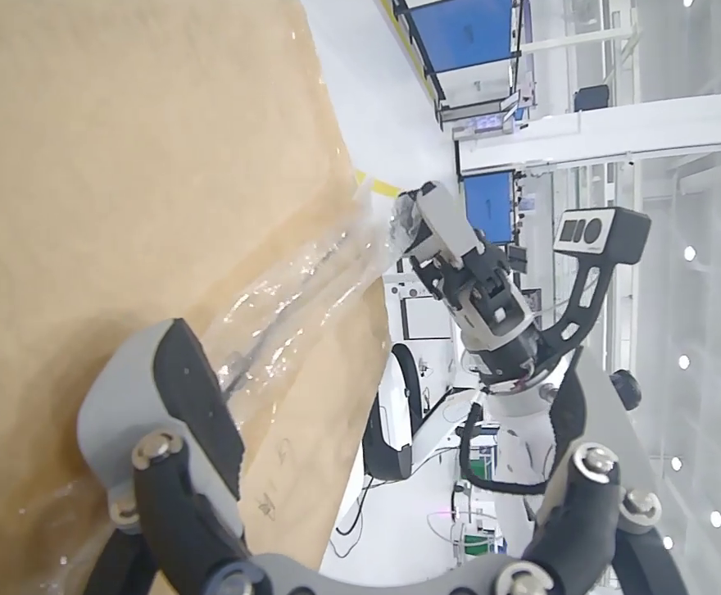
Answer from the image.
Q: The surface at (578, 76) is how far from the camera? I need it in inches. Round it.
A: Approximately 230 in.
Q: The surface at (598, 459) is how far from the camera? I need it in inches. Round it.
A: Approximately 3 in.
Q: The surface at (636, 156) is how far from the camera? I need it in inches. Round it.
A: Approximately 212 in.
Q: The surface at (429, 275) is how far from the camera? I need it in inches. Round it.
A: Approximately 12 in.
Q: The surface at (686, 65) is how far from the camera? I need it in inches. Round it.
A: Approximately 190 in.
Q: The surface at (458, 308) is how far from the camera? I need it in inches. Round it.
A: Approximately 11 in.
